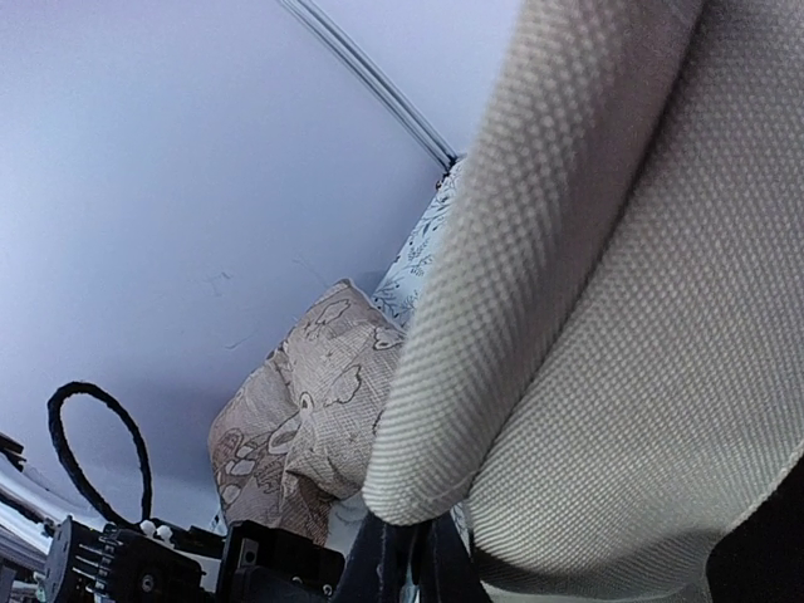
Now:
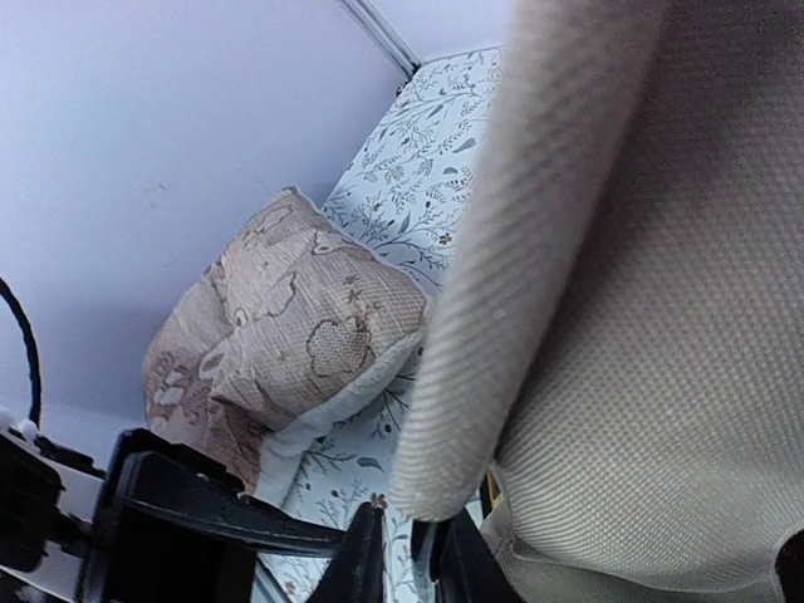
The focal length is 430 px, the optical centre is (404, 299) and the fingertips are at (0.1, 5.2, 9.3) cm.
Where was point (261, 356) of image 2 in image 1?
[333, 437]
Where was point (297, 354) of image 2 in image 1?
[364, 436]
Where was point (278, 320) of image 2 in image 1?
[346, 407]
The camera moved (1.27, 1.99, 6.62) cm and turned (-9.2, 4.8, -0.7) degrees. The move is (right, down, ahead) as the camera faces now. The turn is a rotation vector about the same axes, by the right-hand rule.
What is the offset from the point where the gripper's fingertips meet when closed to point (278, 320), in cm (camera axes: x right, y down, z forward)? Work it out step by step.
In image 1: (346, 407)
Lens distortion: too large to triangulate
Depth by eye ≈ 33.7 cm
Right of the camera ≈ -10.2 cm
Down from the camera ≈ 1.7 cm
Offset = (right, down, depth) - fingertips = (-10.2, 1.7, 33.7) - (0.1, 5.2, 9.3) = (-10.3, -3.5, 24.4) cm
Would closing now pinch that exact spot? no
